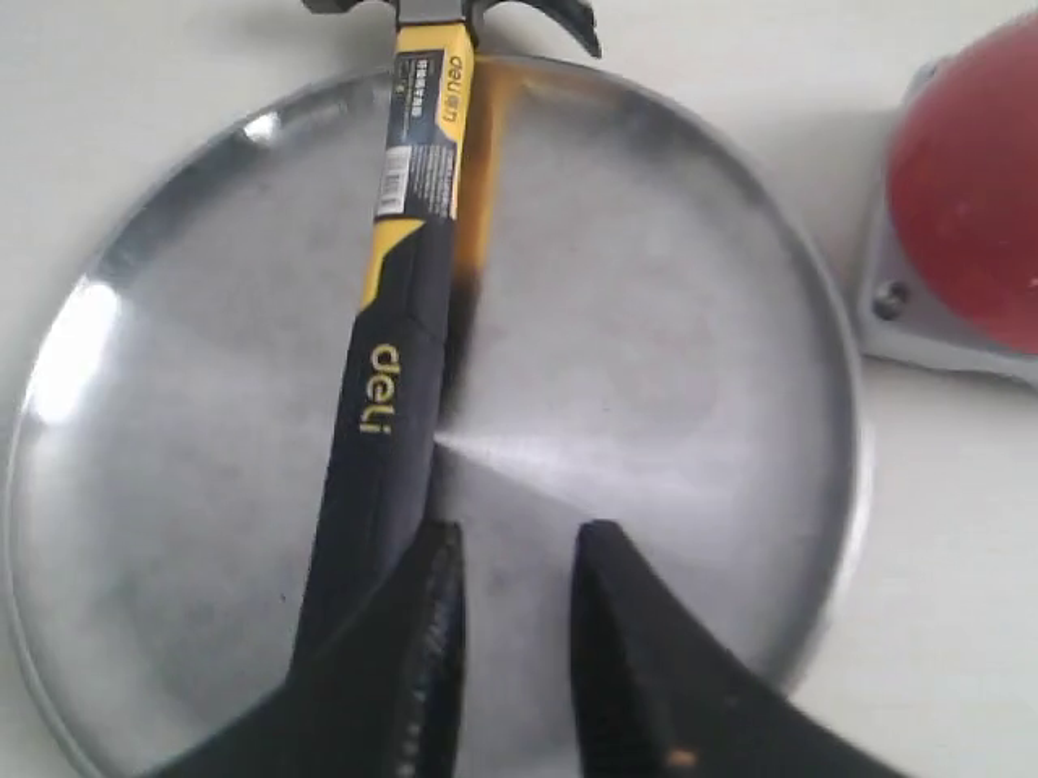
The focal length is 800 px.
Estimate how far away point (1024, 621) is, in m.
0.217
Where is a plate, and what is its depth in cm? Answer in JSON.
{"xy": [654, 376], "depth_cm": 25.3}
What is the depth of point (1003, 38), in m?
0.189
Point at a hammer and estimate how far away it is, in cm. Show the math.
Position in the image: (380, 462)
Opposite edges: (352, 328), (445, 342)
Apparent size = sqrt((445 - 352)^2 + (342 - 328)^2) = 94 px
Real size: about 2.9 cm
Distance = focal length * real size / apparent size = 800 * 2.9 / 94 = 24.7 cm
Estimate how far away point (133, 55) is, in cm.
34.2
